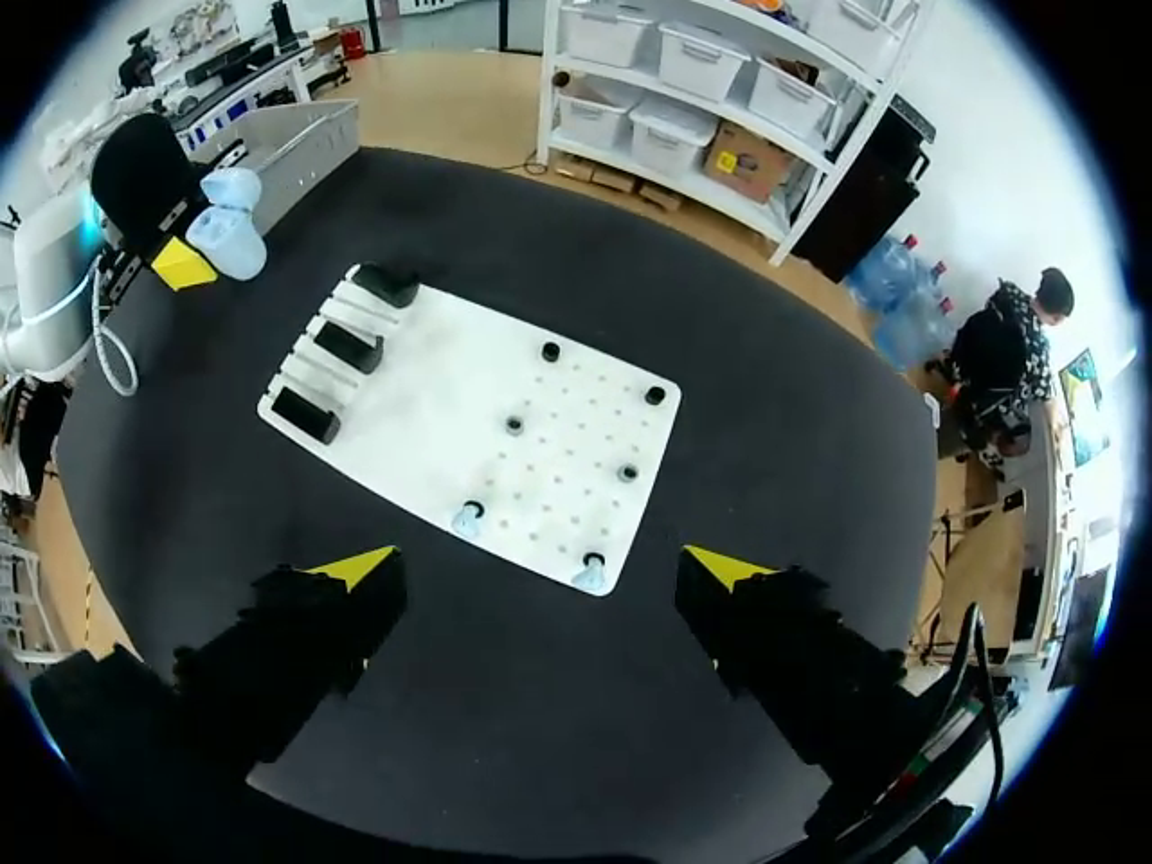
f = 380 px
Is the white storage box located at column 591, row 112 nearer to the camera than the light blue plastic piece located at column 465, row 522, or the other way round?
The light blue plastic piece.
